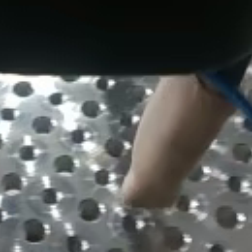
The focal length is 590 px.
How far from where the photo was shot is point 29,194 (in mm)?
196

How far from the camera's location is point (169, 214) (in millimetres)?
198

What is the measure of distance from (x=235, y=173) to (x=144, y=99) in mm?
44

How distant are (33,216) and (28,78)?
63 mm

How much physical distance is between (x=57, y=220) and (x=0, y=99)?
0.057m

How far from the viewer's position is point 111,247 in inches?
7.38

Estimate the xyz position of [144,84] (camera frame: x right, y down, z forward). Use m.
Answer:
(0.007, -0.016, 0.234)

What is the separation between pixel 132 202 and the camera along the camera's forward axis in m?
0.173

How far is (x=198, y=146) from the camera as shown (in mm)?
147

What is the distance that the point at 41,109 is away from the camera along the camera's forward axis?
0.724 feet

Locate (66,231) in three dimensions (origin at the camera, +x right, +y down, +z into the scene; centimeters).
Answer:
(-1.9, 3.4, 18.9)

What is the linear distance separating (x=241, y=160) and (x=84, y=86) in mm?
64

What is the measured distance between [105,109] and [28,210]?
5.3 centimetres

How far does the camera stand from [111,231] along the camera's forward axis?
191 mm

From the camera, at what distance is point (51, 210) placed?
19.3 centimetres

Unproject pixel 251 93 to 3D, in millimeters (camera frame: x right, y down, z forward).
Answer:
(47, -12, 237)

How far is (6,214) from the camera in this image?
0.624 feet
